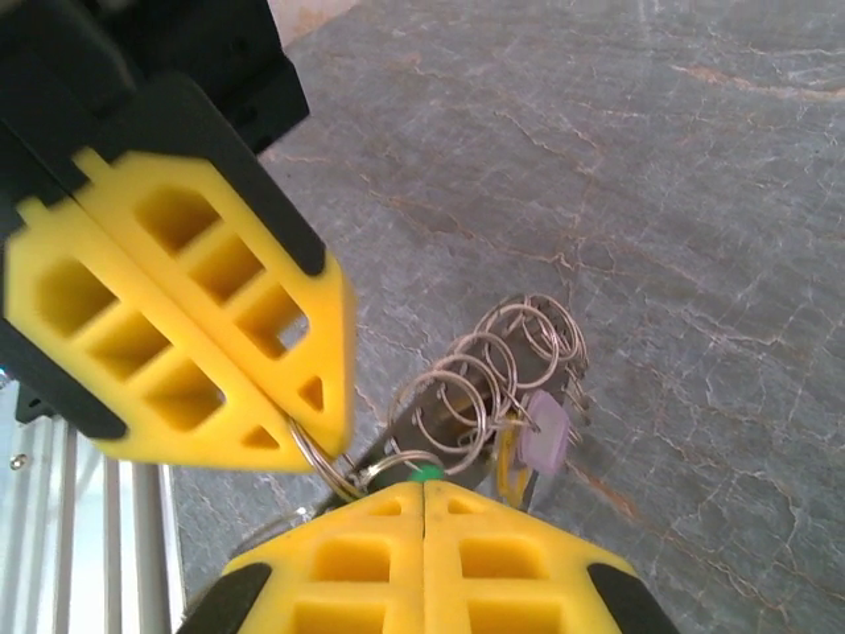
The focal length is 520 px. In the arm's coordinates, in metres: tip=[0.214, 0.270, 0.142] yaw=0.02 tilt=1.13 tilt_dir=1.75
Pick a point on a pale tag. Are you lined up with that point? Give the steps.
Pale tag: pixel (544, 428)
Where the gripper would land if lowered straight down: (541, 607)
Gap right in the picture ≈ 0.020 m
Gap up in the picture ≈ 0.027 m
Picture right, in the arm's axes = (cos(yaw), sin(yaw)) = (cos(0.02), sin(0.02)) = (1.000, 0.020)
Picture up, in the arm's axes = (-sin(yaw), cos(yaw)) = (-0.020, 1.000)
Move = gap right × picture right + gap up × picture up = 0.020 × (1.000, 0.020) + 0.027 × (-0.020, 1.000) = (0.019, 0.027) m
Target = tip + move = (0.214, 0.270) + (0.019, 0.027) = (0.233, 0.297) m
Length of the move = √(0.019² + 0.027²) = 0.033 m
Lined up (within 0.02 m)? 0.033 ≥ 0.02, so no
